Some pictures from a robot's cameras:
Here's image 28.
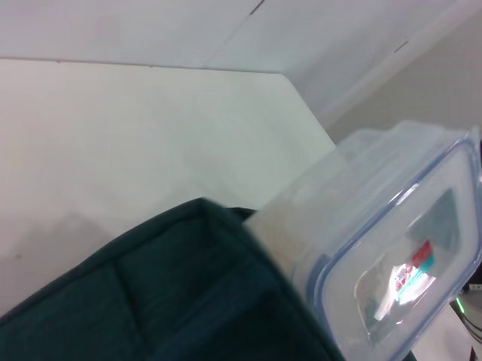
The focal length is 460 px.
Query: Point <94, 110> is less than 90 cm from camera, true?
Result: yes
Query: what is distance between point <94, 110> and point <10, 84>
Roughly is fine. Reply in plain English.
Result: The distance is about 8 cm.
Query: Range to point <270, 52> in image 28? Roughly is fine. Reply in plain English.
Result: Close to 72 cm.
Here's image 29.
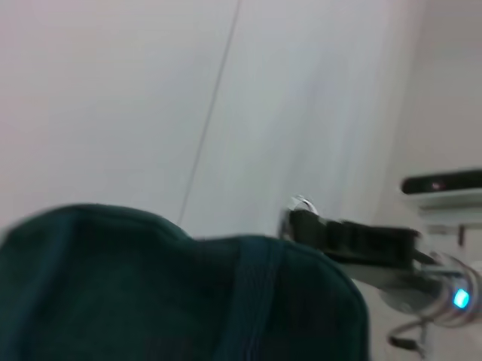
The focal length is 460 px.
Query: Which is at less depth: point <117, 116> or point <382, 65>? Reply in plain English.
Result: I'd say point <117, 116>.
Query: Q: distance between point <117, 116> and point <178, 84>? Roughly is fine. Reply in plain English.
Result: About 12 cm apart.
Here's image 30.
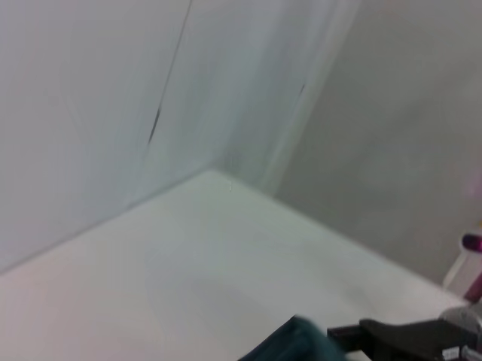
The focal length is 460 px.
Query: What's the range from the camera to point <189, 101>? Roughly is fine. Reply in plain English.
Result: Maybe 63 cm.
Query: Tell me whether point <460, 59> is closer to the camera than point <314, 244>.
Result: no
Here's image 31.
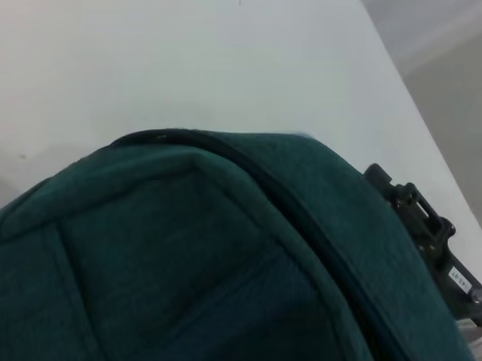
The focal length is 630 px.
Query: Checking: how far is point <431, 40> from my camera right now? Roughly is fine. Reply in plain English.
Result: Estimated at 134 cm.
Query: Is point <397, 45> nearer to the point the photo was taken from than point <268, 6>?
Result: no
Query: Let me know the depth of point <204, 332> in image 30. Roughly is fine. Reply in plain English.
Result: The camera is 51 cm from point <204, 332> in image 30.
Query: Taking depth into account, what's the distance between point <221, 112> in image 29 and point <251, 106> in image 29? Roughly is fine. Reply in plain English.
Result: Around 9 cm.
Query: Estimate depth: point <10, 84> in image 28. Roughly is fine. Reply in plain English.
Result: That's 40 cm.
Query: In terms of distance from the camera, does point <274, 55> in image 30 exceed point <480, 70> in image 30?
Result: no
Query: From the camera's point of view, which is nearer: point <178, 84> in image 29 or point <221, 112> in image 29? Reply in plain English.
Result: Point <178, 84> in image 29 is the nearer one.
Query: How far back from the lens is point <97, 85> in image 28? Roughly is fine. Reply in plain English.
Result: Close to 47 cm.
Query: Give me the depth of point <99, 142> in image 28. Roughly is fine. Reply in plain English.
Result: It's about 43 cm away.
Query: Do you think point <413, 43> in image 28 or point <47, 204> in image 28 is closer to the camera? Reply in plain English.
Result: It looks like point <47, 204> in image 28 is nearer.
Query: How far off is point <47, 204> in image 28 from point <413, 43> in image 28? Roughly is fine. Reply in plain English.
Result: Best guess: 113 cm.
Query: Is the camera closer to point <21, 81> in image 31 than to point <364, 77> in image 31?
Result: yes
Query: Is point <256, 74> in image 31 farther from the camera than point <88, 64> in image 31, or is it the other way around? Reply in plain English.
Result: Probably point <256, 74> in image 31.
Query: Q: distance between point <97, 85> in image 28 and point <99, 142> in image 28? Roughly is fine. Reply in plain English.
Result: I'd say 8 cm.
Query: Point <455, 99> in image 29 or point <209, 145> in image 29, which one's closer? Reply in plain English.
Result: Point <209, 145> in image 29 is closest.
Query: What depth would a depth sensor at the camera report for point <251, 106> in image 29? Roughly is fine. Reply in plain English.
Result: Depth: 79 cm.
